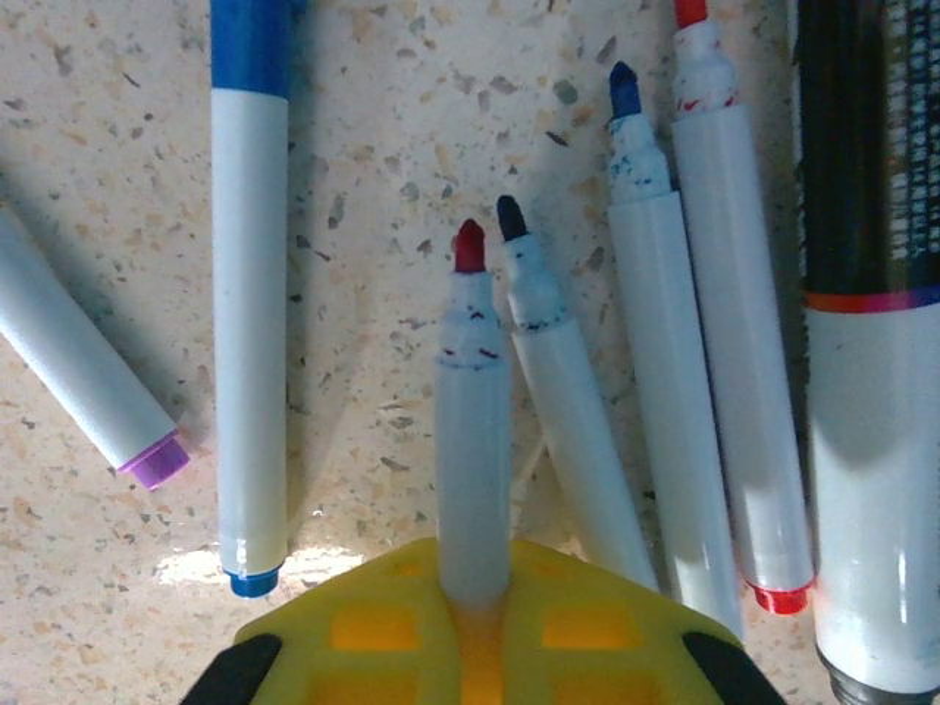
Operator: Tell me the up/down offset of the uncapped white pen near 473,426 relative to the end effector's line of sight in the wrist image.
Robot: up: 4 cm
Operator: How far must the fingertips go to be at the blue-ended pen near 251,294?
Robot: 6 cm
Operator: How far off is the purple-ended pen near 81,375 from whoever took this picture?
Robot: 8 cm
Operator: Is the thick black marker less than 10 cm from where the fingers end?
Robot: yes
